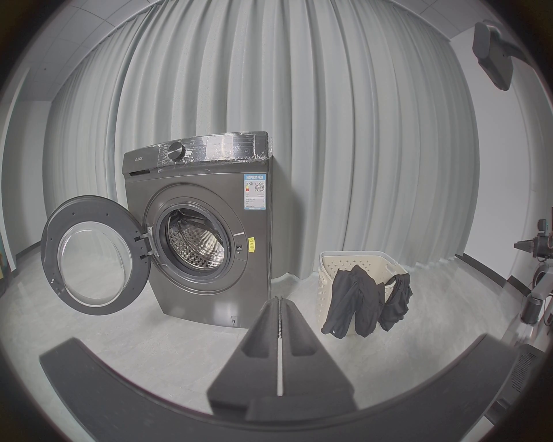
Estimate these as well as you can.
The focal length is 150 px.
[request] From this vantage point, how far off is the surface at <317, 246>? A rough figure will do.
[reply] Roughly 41 inches from the viewpoint.
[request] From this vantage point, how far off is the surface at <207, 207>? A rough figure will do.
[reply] Roughly 19 inches from the viewpoint.
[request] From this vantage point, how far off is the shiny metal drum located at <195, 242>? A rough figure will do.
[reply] Roughly 29 inches from the viewpoint.
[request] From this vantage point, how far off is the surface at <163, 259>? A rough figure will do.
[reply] Roughly 21 inches from the viewpoint.
